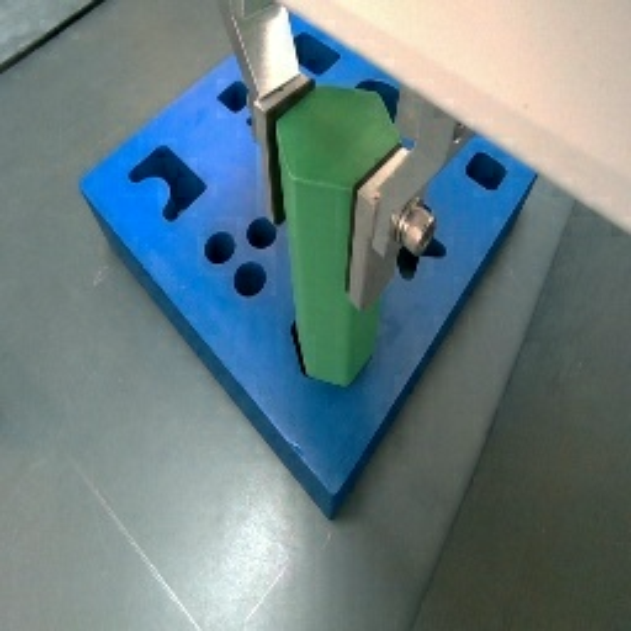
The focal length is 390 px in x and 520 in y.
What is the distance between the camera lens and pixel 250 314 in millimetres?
219

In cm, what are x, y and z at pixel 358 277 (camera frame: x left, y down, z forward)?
(-1.7, -1.0, 13.3)

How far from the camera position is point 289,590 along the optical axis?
0.207 m

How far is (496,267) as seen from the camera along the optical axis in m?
0.285

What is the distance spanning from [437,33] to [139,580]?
0.772ft

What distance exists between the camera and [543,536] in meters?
0.186

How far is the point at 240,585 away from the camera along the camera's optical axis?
208mm

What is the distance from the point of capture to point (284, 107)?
0.439 ft

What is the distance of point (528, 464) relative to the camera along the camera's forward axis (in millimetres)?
209

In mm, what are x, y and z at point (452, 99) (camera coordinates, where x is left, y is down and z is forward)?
(-27, -30, 71)

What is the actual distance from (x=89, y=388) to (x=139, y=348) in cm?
3.6

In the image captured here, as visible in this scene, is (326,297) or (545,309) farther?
(545,309)

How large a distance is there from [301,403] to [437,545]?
0.100 metres

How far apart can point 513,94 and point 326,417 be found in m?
0.149

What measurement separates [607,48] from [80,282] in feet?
1.040

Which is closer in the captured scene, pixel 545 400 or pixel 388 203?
pixel 388 203

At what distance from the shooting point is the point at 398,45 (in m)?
0.075

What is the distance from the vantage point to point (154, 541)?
8.57 inches

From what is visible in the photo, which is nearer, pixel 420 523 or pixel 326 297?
pixel 326 297

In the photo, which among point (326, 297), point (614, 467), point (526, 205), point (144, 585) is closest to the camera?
point (326, 297)

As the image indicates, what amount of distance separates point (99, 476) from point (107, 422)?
26 millimetres

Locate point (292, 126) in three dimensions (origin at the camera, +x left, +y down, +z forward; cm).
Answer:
(0.6, -4.8, 13.1)

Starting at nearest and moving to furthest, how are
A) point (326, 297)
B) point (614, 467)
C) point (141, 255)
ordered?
point (326, 297) → point (614, 467) → point (141, 255)
